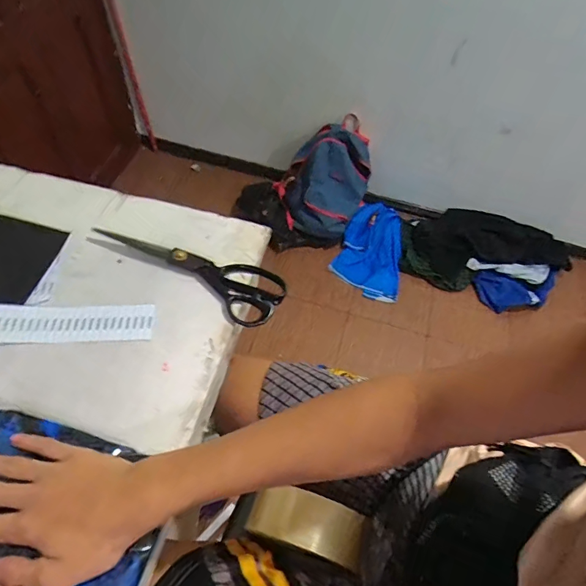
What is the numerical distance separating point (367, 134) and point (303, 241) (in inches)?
18.77

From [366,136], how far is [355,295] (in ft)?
1.992

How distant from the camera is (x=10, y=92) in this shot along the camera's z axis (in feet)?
4.335

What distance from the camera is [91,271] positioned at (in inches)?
19.83

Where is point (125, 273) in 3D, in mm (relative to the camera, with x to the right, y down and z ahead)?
(-204, -24, 505)

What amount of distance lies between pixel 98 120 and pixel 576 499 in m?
1.793

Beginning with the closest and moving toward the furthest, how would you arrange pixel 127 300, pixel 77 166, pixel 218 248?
pixel 127 300 → pixel 218 248 → pixel 77 166

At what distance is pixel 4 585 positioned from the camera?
30.5cm

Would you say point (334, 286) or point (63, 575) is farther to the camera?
point (334, 286)

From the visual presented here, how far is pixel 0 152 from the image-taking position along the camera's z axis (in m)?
1.434

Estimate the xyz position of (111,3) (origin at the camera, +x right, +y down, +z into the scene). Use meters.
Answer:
(-0.646, -1.026, 1.473)

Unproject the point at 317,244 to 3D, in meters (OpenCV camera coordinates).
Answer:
(0.101, -0.198, 1.692)

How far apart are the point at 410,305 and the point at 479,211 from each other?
0.518m

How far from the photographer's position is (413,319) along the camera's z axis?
157.9 centimetres

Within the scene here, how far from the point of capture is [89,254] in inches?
20.32

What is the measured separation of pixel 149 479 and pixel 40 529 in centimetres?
9.0

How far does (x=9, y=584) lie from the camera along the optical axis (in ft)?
0.998

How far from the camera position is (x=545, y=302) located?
1512mm

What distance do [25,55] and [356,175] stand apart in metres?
1.220

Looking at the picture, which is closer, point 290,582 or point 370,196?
point 290,582

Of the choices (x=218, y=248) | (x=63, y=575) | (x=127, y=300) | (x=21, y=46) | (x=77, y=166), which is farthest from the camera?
(x=77, y=166)

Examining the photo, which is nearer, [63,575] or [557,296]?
[63,575]

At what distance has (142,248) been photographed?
1.667 feet
